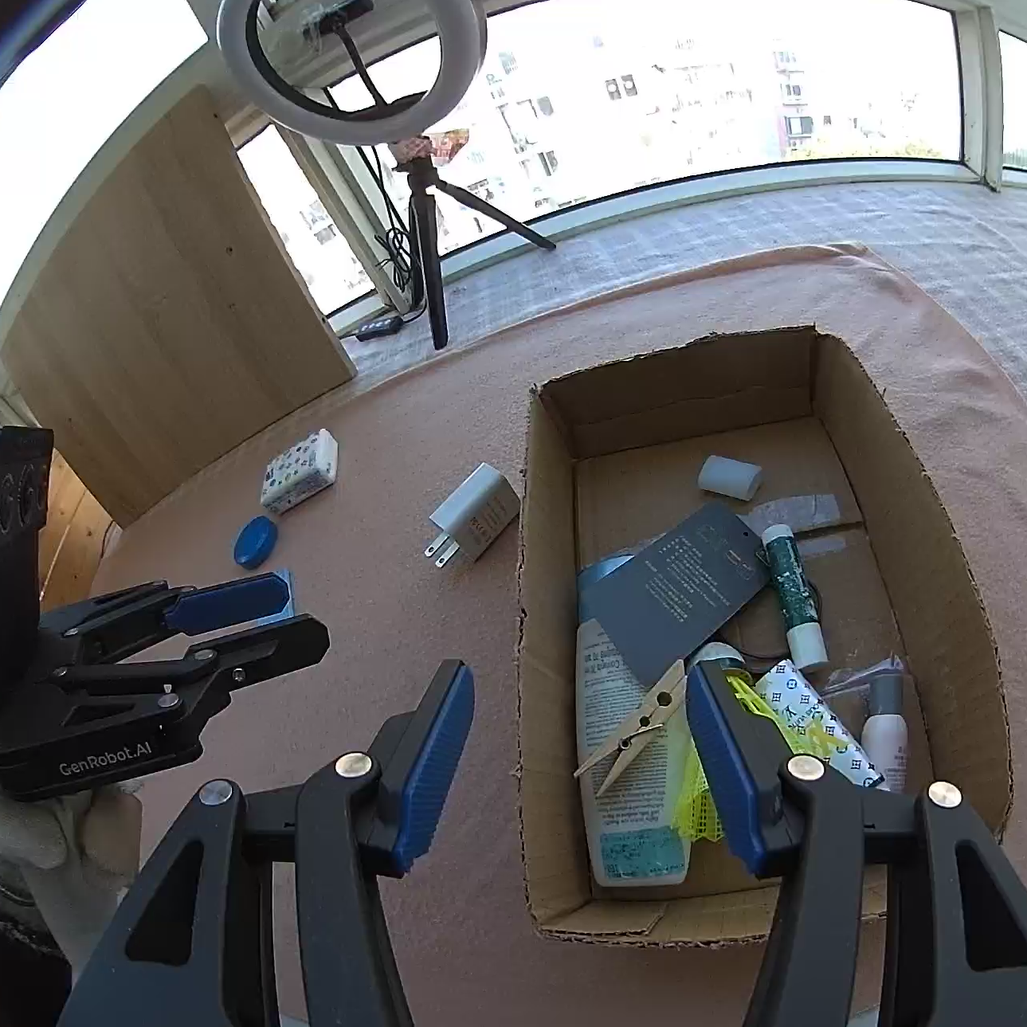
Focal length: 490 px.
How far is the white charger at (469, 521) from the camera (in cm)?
28.5
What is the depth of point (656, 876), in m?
0.152
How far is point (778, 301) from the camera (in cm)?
34.0
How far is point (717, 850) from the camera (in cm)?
17.2
